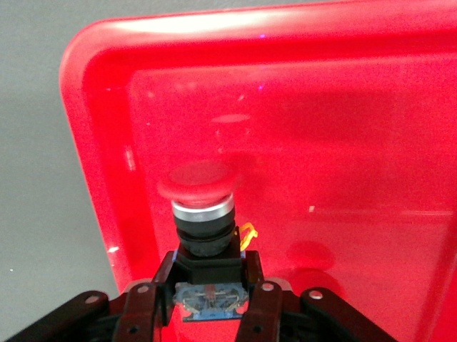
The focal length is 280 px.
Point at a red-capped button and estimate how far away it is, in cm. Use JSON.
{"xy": [201, 183], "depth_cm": 12.0}
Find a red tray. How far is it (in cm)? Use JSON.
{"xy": [327, 100], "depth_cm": 15.8}
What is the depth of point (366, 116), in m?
0.159
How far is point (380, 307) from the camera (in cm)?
21.5
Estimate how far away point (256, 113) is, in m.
0.166
